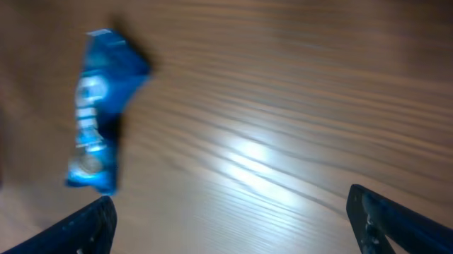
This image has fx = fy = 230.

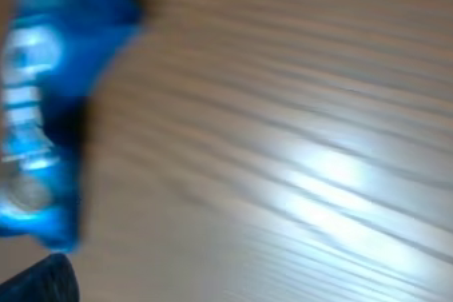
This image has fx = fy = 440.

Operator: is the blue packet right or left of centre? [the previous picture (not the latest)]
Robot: left
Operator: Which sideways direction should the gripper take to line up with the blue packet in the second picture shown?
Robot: left
